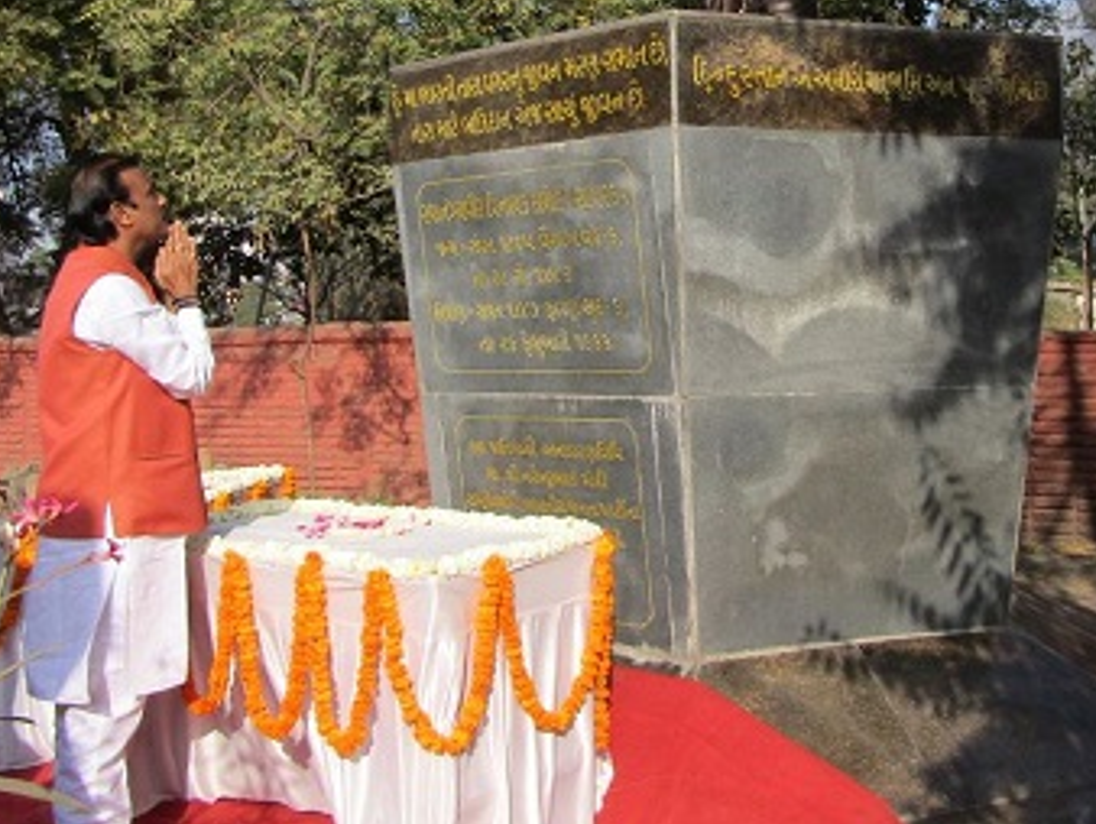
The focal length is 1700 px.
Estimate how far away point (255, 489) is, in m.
5.422
